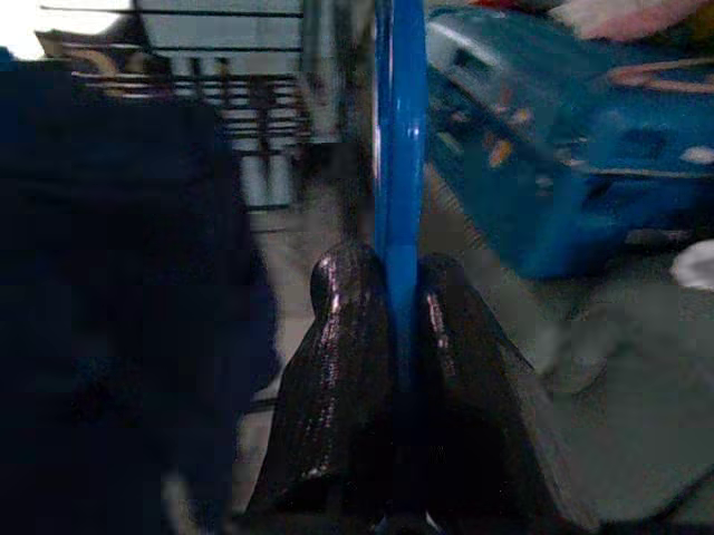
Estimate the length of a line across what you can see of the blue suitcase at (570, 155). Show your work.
Actual size ≈ 30.0 cm
Edge pixels: (570, 33), (570, 275)
Apparent size = 275 − 33 = 242 px
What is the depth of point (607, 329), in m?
0.510
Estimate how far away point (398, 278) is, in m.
0.079
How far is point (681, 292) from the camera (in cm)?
44.6
